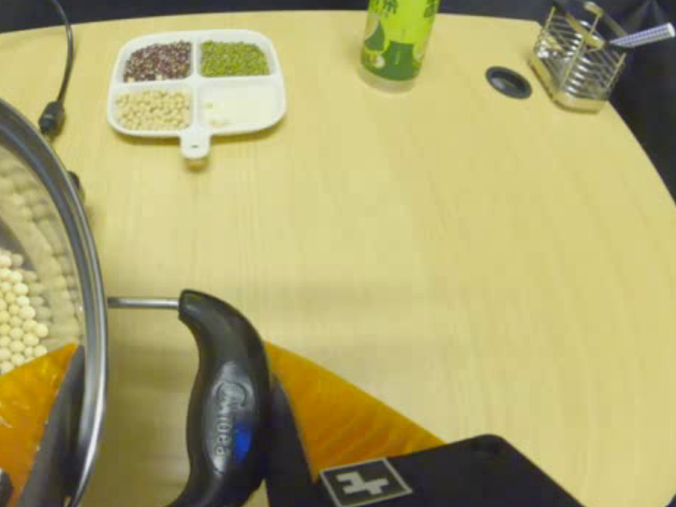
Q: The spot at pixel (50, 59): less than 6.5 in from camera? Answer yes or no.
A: no
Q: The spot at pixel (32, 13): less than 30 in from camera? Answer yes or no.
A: yes
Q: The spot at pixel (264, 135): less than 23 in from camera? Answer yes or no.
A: yes
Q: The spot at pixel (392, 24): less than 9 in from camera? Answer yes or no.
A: no
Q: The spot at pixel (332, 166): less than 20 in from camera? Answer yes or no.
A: yes
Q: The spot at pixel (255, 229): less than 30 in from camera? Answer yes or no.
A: yes
